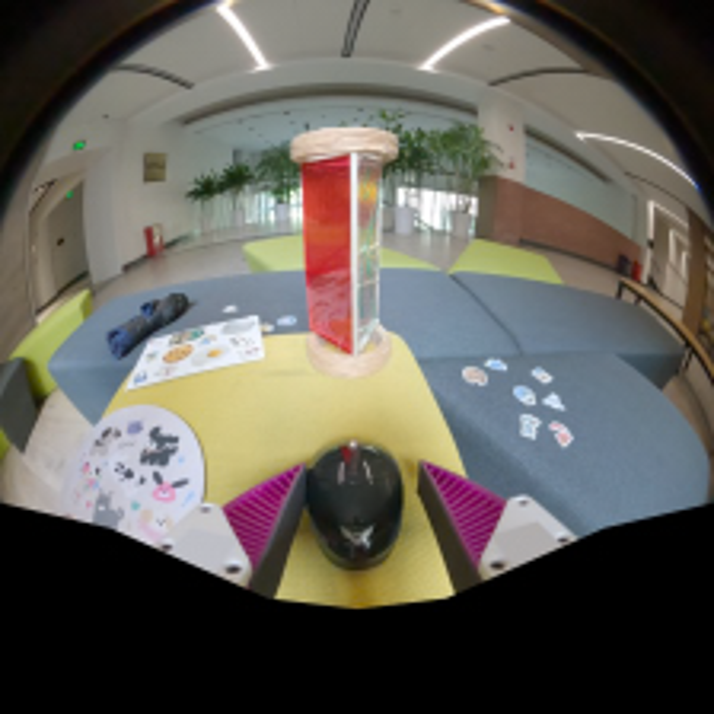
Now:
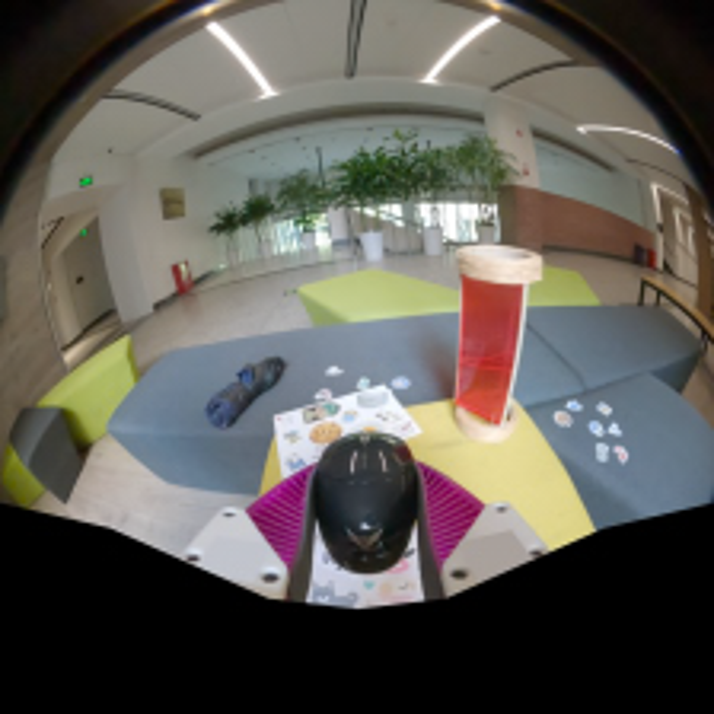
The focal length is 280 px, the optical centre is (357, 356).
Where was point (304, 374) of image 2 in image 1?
[204, 312]
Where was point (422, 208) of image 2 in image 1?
[399, 190]
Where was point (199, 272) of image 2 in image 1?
[171, 236]
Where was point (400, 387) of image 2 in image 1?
[284, 324]
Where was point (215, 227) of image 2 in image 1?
[192, 193]
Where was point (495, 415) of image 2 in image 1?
[343, 340]
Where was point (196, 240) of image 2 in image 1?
[172, 205]
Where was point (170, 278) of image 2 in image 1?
[142, 241]
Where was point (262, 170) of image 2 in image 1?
[248, 141]
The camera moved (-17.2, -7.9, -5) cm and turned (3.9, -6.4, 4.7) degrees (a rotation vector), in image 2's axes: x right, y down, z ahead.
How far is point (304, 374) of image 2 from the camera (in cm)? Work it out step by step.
Same point in image 1: (204, 312)
Lens distortion: too large to triangulate
Estimated depth: about 66.8 cm
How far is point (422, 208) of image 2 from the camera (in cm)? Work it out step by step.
Same point in image 1: (399, 190)
Lens distortion: too large to triangulate
Estimated depth: about 438.8 cm
